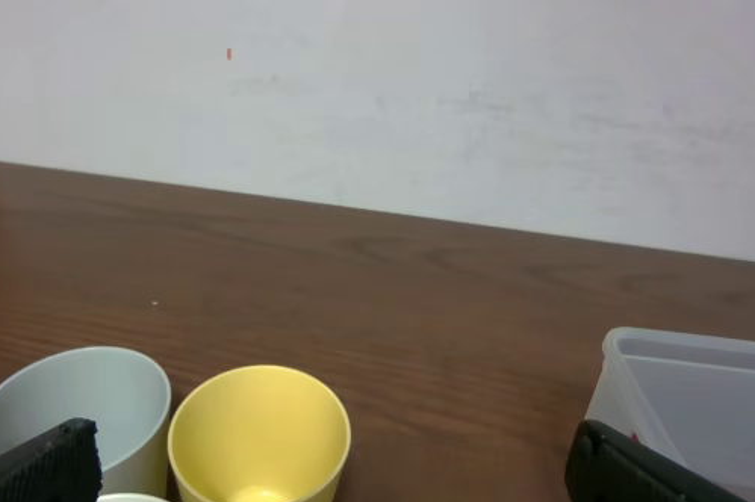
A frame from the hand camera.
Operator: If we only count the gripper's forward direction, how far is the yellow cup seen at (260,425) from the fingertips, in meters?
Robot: 0.125
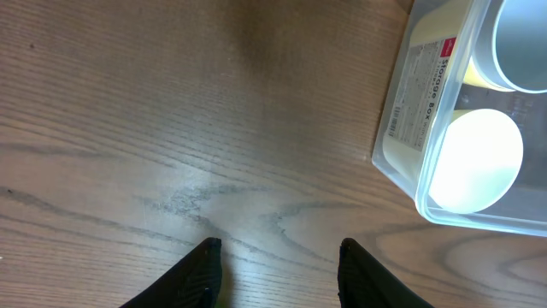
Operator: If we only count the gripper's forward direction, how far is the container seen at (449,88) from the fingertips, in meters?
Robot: 0.107
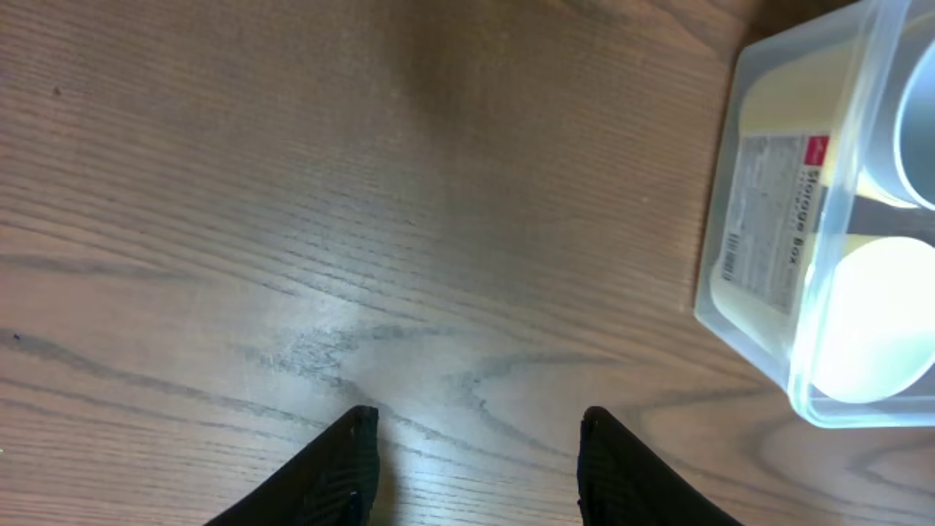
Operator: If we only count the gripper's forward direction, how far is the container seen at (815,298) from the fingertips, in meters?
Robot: 0.100
